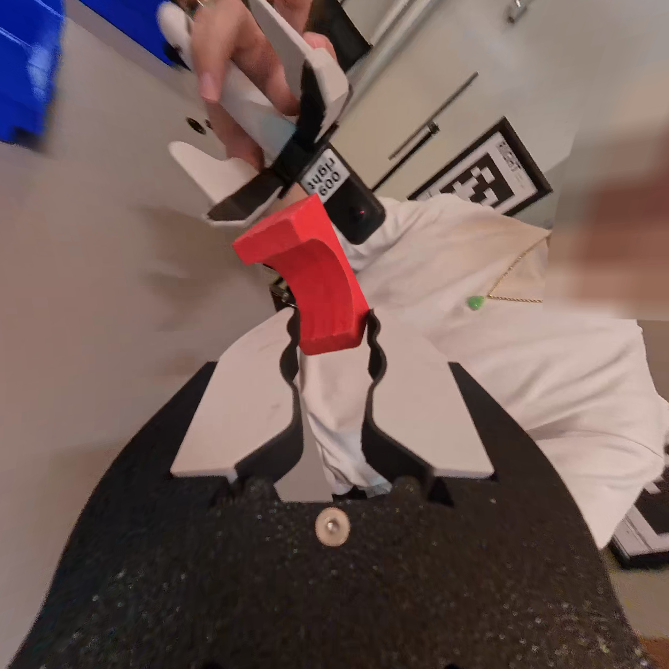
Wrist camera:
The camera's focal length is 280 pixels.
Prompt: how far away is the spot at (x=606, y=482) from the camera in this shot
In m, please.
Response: That's 0.30 meters.

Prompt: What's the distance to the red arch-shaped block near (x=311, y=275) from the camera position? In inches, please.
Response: About 5 inches from the camera.

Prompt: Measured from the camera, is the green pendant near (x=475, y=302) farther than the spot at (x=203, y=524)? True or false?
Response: True.

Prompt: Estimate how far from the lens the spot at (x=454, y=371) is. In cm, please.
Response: 9 centimeters, roughly.

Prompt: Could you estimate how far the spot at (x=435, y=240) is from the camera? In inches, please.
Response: Maybe 17 inches.

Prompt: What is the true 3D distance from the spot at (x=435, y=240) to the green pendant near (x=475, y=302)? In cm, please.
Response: ~12 centimeters

